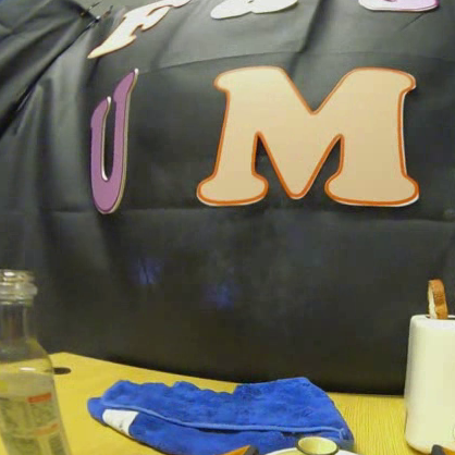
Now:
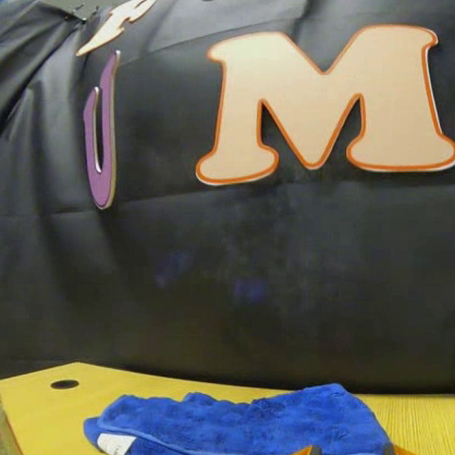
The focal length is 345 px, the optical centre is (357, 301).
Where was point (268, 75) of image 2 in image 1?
[265, 110]
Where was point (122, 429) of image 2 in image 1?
[125, 406]
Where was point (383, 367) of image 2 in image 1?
[343, 368]
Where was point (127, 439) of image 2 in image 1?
[131, 413]
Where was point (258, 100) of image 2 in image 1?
[255, 133]
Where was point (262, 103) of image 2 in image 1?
[258, 136]
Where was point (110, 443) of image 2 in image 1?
[114, 417]
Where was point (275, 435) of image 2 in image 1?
[256, 412]
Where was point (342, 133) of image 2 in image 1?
[322, 169]
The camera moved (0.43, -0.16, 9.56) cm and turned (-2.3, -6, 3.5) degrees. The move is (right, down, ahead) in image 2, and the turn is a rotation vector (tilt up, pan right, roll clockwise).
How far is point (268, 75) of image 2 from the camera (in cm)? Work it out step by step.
In image 1: (265, 110)
Lens distortion: too large to triangulate
Estimated depth ≈ 41.7 cm
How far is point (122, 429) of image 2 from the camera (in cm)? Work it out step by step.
In image 1: (125, 406)
Lens distortion: too large to triangulate
Estimated depth ≈ 27.4 cm
